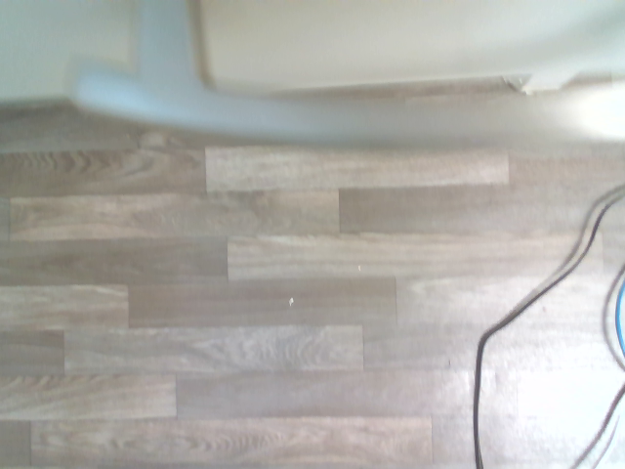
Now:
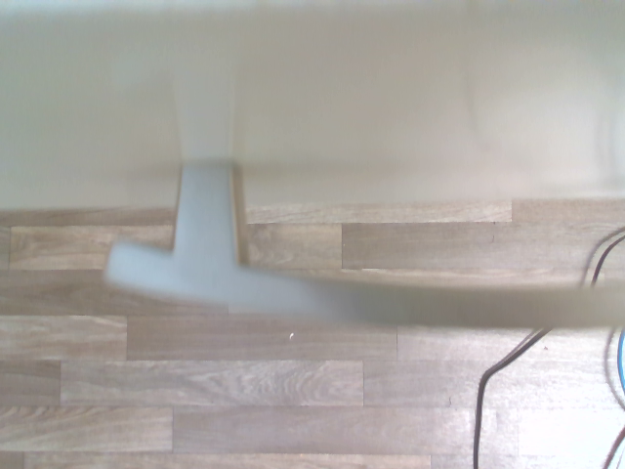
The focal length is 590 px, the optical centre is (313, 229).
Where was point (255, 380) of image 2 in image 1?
[256, 346]
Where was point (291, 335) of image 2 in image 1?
[291, 301]
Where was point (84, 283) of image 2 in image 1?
[84, 254]
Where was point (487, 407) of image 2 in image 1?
[486, 369]
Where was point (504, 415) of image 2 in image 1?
[503, 376]
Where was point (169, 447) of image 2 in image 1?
[173, 414]
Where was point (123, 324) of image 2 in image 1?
[124, 293]
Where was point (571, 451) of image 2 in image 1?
[571, 410]
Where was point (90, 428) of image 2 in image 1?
[94, 396]
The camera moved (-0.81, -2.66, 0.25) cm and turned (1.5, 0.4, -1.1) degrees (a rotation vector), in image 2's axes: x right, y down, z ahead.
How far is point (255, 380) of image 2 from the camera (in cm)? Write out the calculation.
Same point in image 1: (256, 346)
Lens distortion: small
Without the rotation = (256, 346) rotated by (-1.5, -0.4, 1.1) degrees = (249, 361)
Parallax in y = 361 - 380 = -19 px
Pixels from centre = 361 - 229 = 132 px
Depth = (focal length * move down - pixels from centre * move ahead) / parallax = (590 * (-2.66) - 132 * 0.25) / (-19) = (-1569.4 - 33) / (-19) = -1602.4 / (-19) = 84.3 cm
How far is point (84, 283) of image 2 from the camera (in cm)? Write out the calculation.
Same point in image 1: (84, 254)
Lens distortion: small
Without the rotation = (84, 254) rotated by (-1.5, -0.4, 1.1) degrees = (78, 265)
Parallax in y = 265 - 283 = -18 px
Pixels from centre = 265 - 229 = 36 px
Depth = (focal length * move down - pixels from centre * move ahead) / parallax = (590 * (-2.66) - 36 * 0.25) / (-18) = (-1569.4 - 9) / (-18) = -1578.4 / (-18) = 87.7 cm
